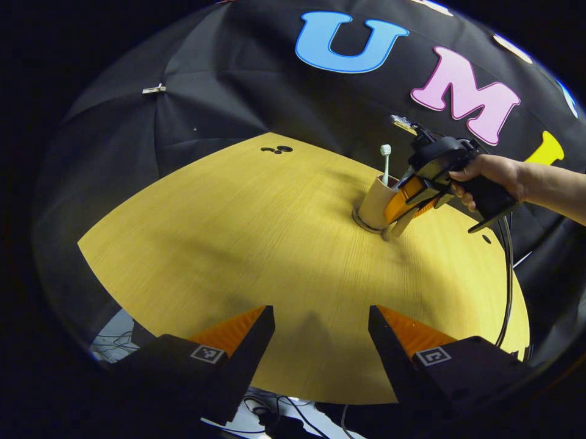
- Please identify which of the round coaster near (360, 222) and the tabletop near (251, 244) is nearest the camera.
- Going with the tabletop.
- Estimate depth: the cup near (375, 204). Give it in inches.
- 12.9 inches.
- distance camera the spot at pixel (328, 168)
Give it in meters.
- Depth: 0.545 meters.
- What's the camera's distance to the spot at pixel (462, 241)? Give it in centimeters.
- I'd estimate 40.2 centimeters.
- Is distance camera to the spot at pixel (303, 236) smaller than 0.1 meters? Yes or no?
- no
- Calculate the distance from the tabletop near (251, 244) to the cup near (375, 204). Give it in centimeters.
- About 22.6 centimeters.
